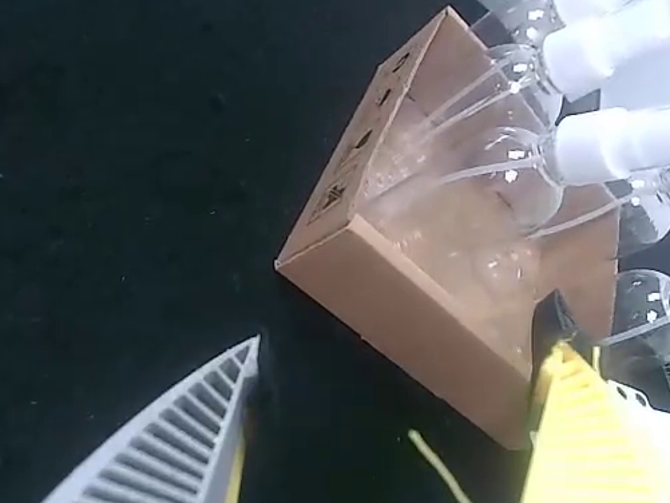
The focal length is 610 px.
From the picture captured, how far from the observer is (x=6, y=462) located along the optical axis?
0.562 ft

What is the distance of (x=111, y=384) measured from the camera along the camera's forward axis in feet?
0.65

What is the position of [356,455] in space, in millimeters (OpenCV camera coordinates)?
(9, 82, 241)

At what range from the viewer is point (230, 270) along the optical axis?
0.24m

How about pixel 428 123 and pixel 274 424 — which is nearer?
pixel 274 424

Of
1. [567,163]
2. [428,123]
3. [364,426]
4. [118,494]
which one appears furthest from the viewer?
[428,123]

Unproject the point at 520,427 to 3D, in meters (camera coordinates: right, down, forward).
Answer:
(0.083, 0.079, 0.270)

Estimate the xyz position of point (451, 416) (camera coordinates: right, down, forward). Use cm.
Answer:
(5.4, 7.6, 27.9)

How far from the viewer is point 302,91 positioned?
0.996 ft

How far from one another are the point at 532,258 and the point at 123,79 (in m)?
0.25

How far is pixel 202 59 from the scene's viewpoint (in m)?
0.27

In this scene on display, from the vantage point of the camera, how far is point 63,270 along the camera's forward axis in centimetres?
20.1

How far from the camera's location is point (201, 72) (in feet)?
0.88

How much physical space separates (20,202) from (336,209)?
0.353ft

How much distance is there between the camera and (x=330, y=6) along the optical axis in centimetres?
34.5

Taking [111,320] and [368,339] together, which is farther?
[368,339]

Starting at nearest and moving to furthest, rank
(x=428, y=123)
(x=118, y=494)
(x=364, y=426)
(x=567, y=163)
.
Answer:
(x=118, y=494) < (x=567, y=163) < (x=364, y=426) < (x=428, y=123)

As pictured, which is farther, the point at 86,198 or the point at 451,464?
the point at 451,464

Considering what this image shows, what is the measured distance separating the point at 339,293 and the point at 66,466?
0.372ft

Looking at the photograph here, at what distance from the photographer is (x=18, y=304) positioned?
18.9 cm

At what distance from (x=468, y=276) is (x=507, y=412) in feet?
0.27

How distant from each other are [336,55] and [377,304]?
0.16 m

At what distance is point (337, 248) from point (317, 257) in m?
0.01
